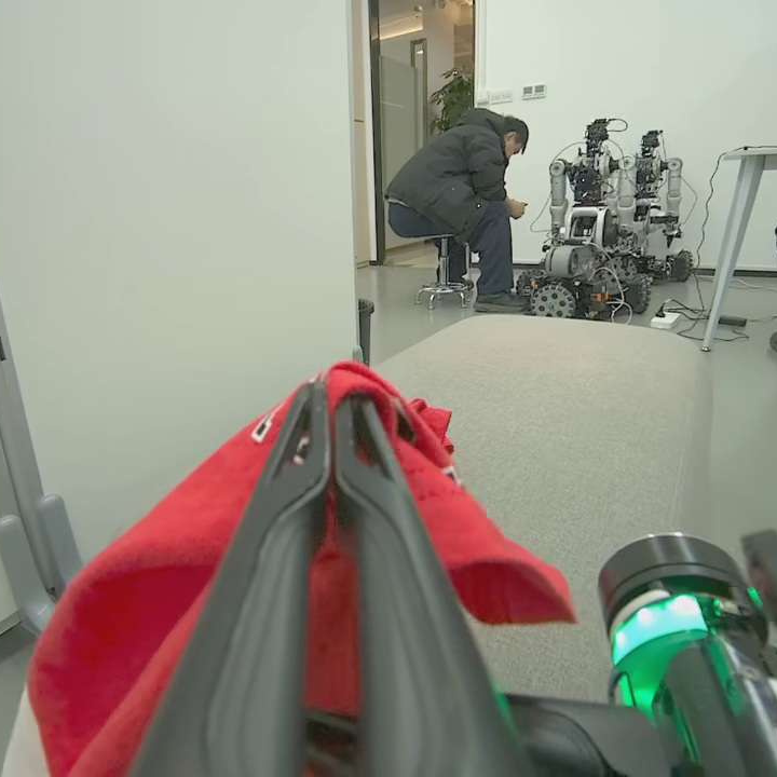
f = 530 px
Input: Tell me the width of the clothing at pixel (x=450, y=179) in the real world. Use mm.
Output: 613 mm
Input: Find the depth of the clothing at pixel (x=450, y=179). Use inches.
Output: 105.0 in
